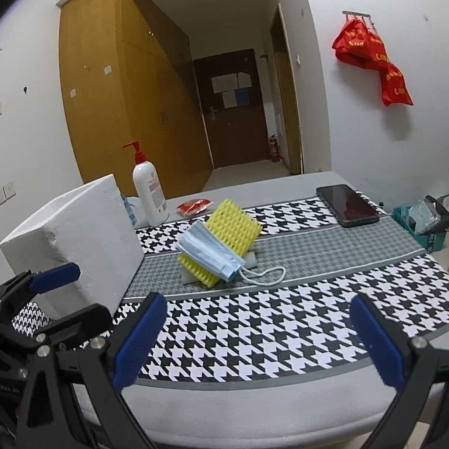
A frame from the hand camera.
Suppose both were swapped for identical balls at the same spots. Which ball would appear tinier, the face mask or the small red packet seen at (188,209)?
The small red packet
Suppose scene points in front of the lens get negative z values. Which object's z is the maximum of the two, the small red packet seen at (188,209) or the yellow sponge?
The yellow sponge
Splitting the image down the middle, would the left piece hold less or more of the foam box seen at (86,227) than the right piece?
More
